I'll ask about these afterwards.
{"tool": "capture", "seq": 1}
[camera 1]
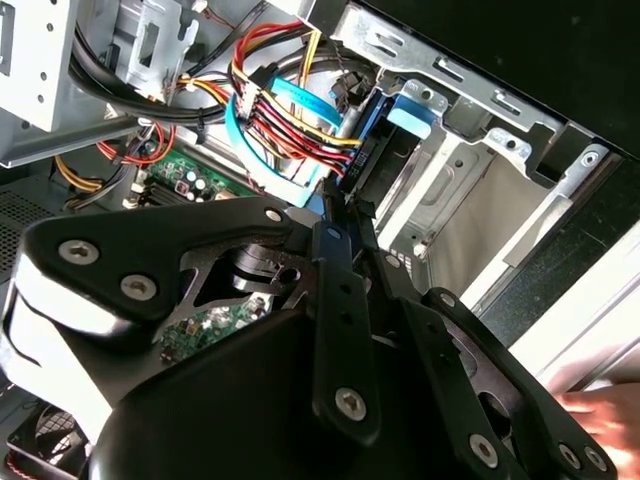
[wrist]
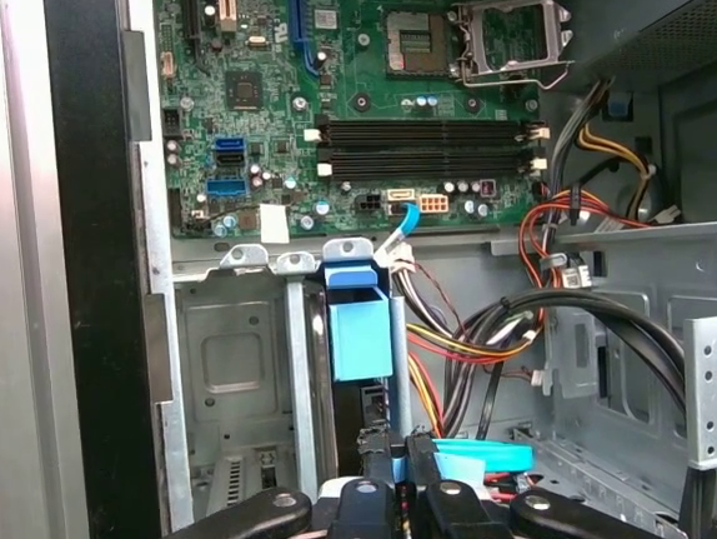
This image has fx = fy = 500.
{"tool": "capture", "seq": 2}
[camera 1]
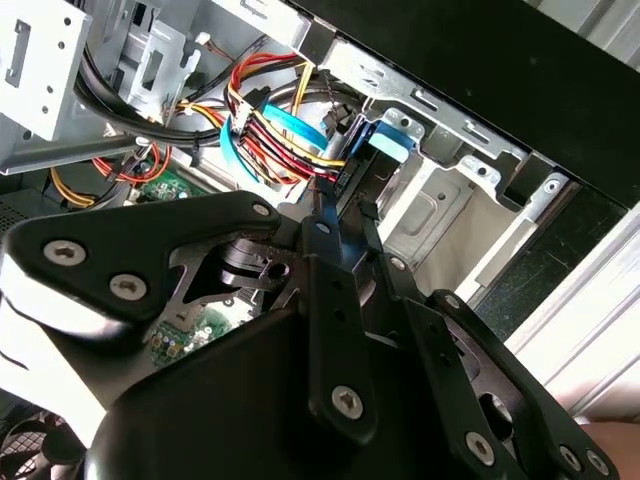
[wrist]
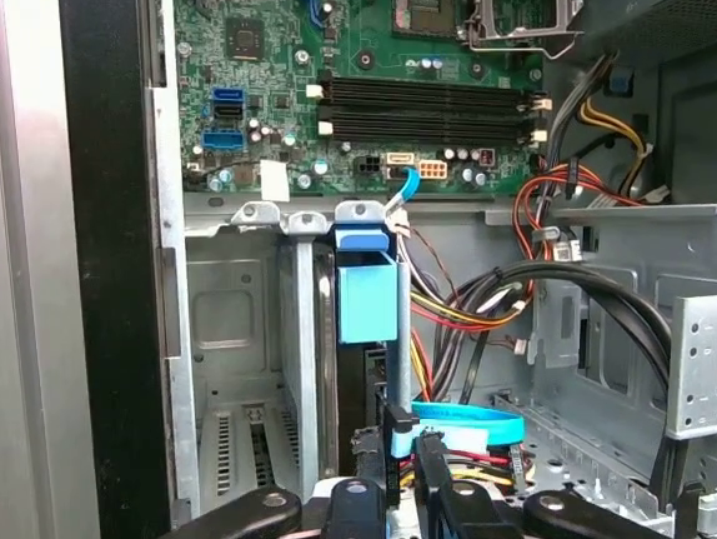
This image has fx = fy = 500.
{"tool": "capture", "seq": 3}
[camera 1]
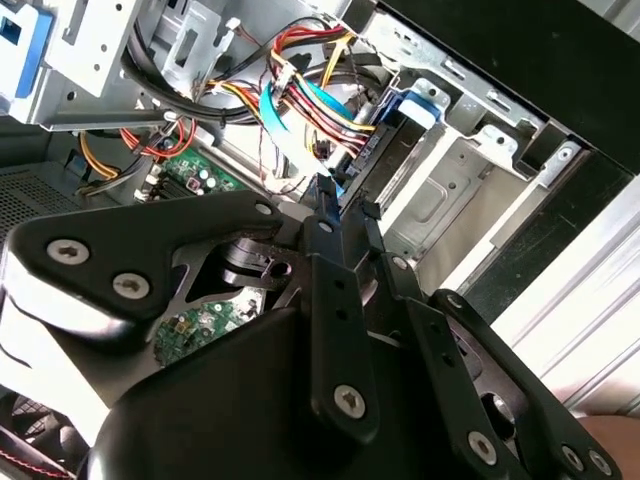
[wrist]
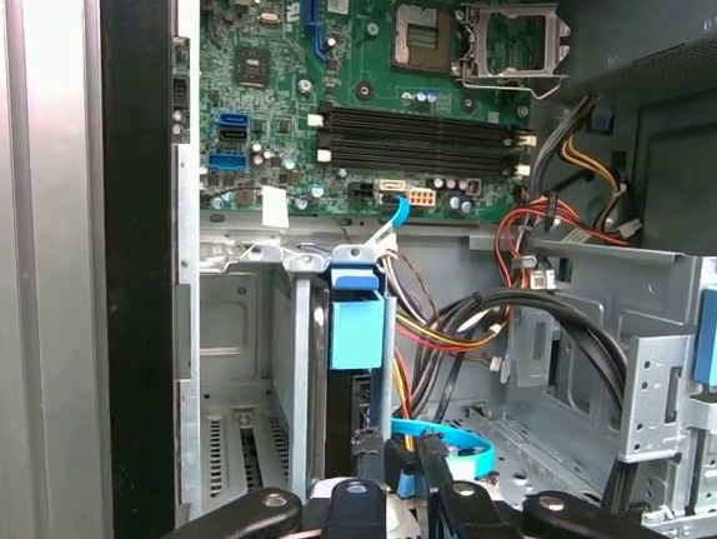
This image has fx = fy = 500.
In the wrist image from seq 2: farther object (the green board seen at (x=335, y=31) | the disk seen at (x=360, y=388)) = the green board
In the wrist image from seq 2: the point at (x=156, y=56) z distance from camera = 13.6 centimeters
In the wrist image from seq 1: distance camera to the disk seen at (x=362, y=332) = 17.0 centimeters
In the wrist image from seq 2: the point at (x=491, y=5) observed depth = 31.6 centimeters
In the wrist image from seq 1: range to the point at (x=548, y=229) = 32.6 centimeters
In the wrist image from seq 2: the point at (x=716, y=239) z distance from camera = 22.2 centimeters
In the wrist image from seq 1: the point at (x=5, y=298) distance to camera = 28.7 centimeters
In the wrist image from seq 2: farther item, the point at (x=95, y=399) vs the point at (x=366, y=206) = the point at (x=366, y=206)
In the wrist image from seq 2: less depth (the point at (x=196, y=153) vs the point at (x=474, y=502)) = the point at (x=474, y=502)
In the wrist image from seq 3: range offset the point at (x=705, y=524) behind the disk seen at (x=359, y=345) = 5.1 centimeters
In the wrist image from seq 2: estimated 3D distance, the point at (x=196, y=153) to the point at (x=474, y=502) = 23.3 centimeters
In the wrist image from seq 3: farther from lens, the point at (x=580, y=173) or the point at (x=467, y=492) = the point at (x=580, y=173)
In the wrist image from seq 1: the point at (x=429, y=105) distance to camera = 32.1 centimeters
